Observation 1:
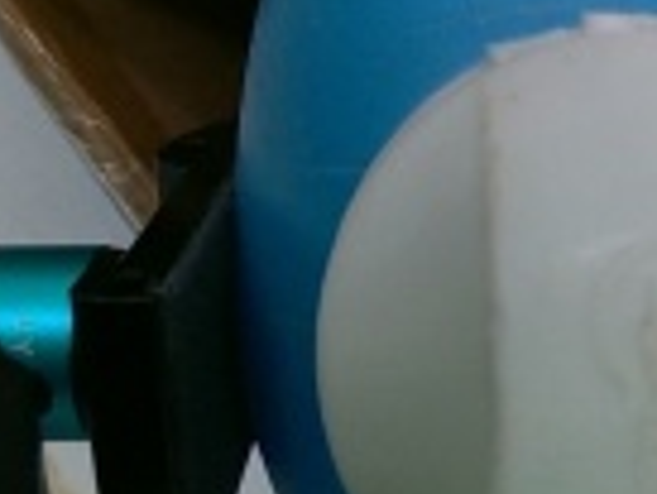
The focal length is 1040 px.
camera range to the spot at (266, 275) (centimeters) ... 9
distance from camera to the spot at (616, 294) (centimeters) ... 5
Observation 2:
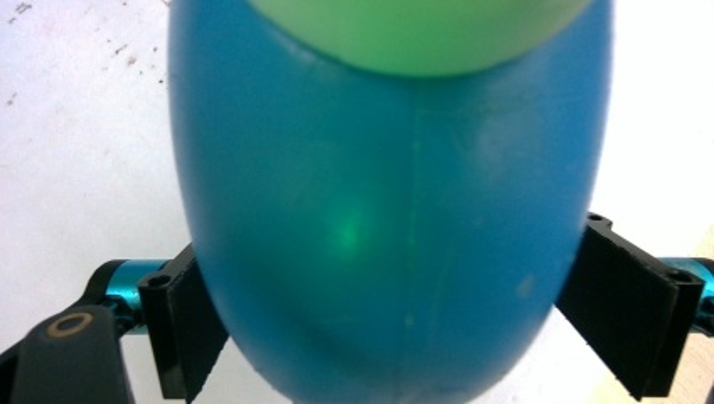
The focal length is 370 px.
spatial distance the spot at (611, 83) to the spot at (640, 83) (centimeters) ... 2
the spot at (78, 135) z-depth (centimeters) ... 20
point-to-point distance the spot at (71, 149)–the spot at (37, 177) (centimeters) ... 2
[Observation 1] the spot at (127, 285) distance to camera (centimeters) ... 8
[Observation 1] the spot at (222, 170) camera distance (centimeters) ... 11
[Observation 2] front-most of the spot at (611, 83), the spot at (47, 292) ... spot at (47, 292)
